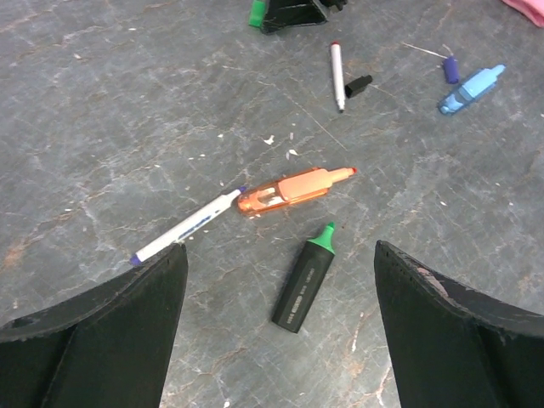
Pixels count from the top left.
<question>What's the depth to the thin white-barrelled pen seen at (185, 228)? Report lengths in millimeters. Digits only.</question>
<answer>305</answer>
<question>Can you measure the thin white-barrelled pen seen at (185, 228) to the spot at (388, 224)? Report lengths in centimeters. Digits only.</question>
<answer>18.5</answer>
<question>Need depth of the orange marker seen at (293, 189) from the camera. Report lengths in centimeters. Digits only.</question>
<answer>32.7</answer>
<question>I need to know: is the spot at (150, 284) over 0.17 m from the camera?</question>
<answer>no</answer>
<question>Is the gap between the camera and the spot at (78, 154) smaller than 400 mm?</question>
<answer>yes</answer>
